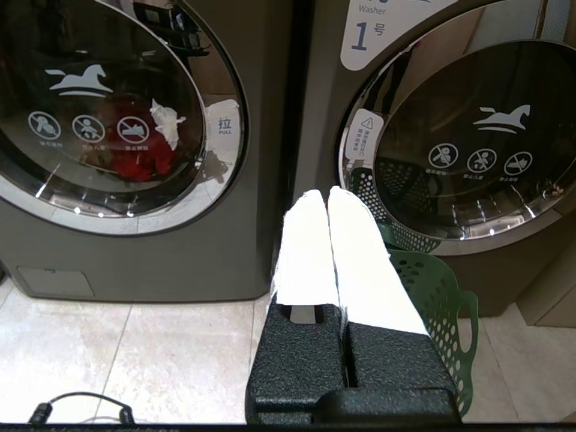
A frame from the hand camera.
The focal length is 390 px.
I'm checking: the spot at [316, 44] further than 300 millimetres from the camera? Yes
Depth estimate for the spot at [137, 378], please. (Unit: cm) Close to 93 centimetres.
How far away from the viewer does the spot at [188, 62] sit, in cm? I'd say 61 centimetres.
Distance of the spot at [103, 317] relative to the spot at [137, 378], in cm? Best guess: 20 centimetres.
